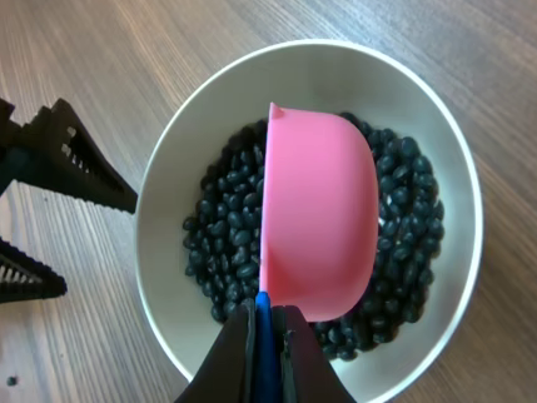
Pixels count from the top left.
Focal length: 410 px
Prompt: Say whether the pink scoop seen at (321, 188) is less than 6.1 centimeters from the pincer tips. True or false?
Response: true

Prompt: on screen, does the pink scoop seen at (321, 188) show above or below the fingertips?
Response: above

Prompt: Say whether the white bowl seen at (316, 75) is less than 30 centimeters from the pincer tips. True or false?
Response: true

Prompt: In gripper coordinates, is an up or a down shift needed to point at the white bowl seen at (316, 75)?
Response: up

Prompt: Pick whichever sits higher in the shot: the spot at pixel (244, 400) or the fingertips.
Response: the fingertips

